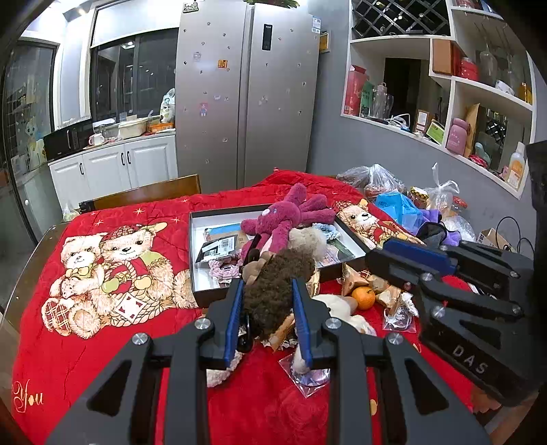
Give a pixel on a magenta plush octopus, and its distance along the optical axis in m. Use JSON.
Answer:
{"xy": [287, 216], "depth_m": 0.361}

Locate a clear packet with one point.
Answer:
(308, 376)

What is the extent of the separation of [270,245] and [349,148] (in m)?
1.034

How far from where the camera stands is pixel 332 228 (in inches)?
17.67

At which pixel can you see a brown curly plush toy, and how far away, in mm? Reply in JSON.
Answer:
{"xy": [277, 284], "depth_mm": 108}

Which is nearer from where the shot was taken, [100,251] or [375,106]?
[100,251]

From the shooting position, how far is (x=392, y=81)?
1.056 m

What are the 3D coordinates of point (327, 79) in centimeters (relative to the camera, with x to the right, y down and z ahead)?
(39.1, -98.3, 109.0)

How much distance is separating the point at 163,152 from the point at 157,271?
146.4cm

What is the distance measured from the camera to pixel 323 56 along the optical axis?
1.046 m

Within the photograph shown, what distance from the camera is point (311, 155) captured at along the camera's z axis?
4.813 feet

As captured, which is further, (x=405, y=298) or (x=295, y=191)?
(x=295, y=191)

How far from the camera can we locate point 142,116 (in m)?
1.517

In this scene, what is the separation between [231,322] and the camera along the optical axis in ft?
0.265

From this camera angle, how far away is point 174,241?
1.306ft

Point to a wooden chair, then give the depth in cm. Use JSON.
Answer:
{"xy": [146, 193], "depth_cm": 62.4}

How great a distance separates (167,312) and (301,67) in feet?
4.692

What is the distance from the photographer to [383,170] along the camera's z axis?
658mm

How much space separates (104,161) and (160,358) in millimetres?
1884

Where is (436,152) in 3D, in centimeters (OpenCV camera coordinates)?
(65.2, -29.5, 58.1)

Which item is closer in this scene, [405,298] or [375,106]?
[405,298]

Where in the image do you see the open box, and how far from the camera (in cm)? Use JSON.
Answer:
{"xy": [202, 291], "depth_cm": 26.3}
